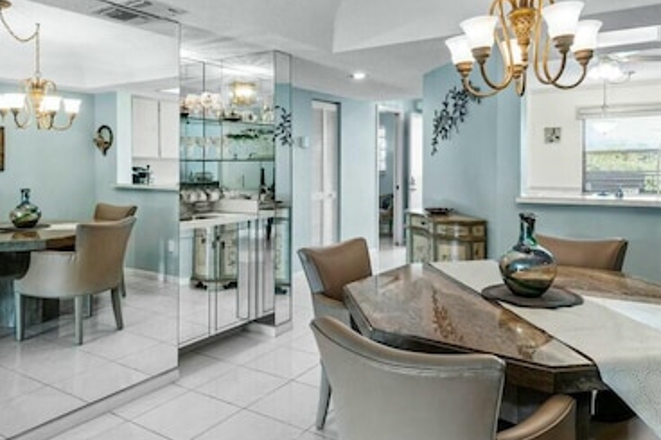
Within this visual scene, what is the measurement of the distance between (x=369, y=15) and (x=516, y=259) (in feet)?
7.12

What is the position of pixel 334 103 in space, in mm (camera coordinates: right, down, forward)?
(57, -1501, 6573)

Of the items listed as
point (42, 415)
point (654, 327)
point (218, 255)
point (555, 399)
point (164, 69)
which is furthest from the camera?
point (218, 255)

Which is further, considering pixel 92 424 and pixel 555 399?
pixel 92 424

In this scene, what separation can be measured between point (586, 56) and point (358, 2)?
1849 millimetres

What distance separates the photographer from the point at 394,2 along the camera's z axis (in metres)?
3.31

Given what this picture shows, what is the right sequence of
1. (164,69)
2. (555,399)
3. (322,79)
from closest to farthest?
(555,399) → (164,69) → (322,79)

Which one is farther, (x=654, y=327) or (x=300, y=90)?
(x=300, y=90)

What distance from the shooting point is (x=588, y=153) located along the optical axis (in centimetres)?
738

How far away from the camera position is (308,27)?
354cm

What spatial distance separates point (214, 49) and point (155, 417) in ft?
7.60

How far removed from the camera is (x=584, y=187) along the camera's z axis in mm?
7444

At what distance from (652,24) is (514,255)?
6.57ft

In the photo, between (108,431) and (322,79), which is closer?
(108,431)

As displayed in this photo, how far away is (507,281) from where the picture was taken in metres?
2.21

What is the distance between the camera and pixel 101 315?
295cm

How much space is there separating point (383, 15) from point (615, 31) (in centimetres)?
155

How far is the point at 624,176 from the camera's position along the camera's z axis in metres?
7.33

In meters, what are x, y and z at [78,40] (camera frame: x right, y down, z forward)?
(-1.32, -0.95, 2.68)

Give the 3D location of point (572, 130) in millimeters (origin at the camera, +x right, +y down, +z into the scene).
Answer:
(3455, -1302, 7418)

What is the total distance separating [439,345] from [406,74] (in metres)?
3.60

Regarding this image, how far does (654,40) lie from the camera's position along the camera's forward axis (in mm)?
3407

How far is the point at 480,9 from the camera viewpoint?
3.09 meters
